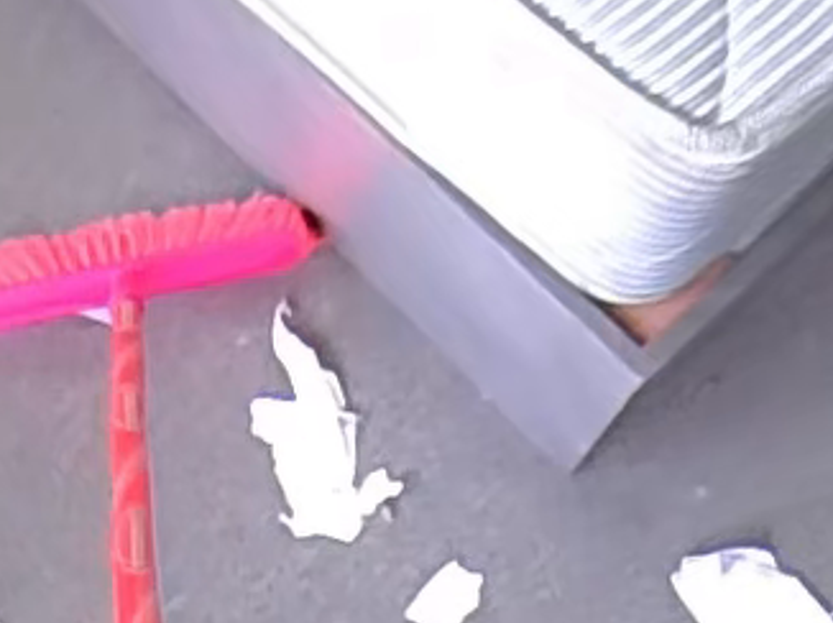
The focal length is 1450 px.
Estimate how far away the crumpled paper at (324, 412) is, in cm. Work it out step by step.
Edge pixels: (274, 309), (391, 502)
True size ≈ 18.4 cm
Apparent size = √((391 − 274)² + (502 − 309)²) = 226 px
Depth = focal length × true size / apparent size = 1450 × 18.4 / 226 = 118.1 cm
